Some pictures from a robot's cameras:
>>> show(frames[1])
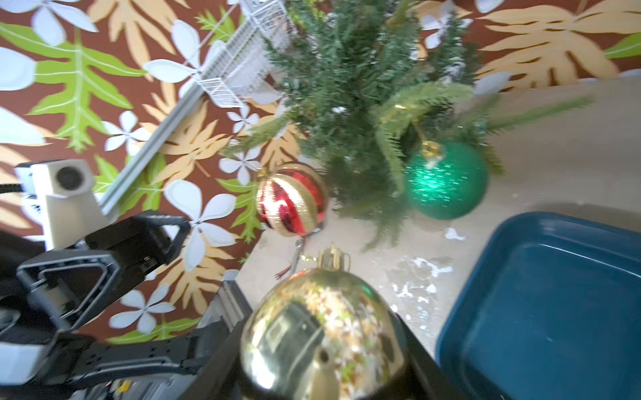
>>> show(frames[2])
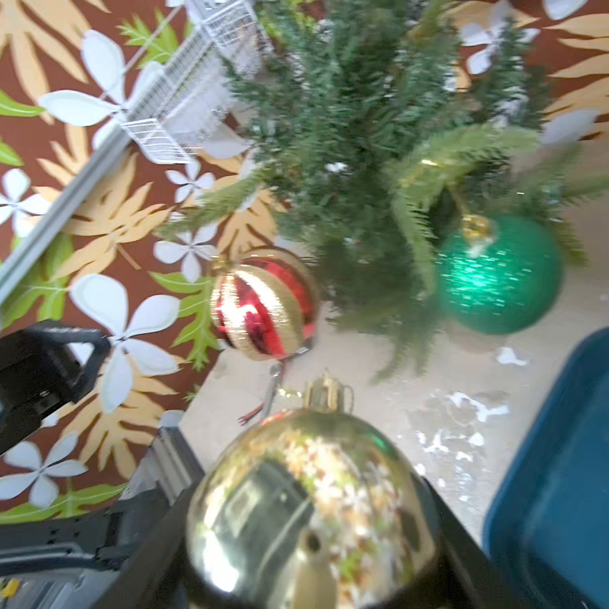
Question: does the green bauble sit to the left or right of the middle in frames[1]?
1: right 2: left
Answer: 1: right

